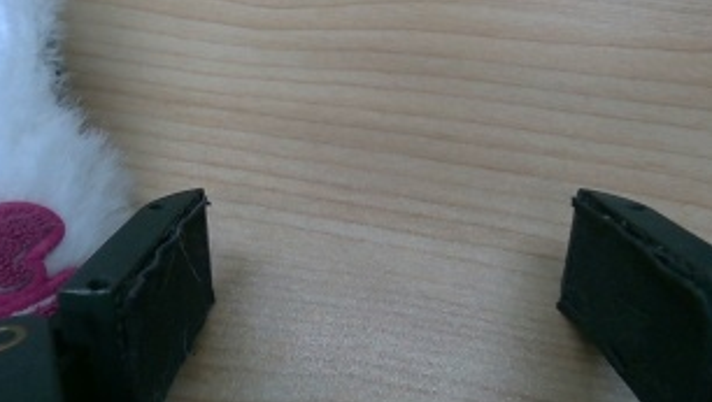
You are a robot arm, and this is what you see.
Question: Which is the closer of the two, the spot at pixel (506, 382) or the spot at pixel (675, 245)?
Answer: The spot at pixel (675, 245)

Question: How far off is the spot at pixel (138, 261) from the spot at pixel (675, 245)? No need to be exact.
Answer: 0.07 metres

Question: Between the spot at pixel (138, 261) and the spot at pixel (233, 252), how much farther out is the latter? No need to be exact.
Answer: 0.04 metres

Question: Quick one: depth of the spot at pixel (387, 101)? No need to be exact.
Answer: 0.13 metres

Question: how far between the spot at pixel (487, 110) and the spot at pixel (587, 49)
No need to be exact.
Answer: 0.04 metres

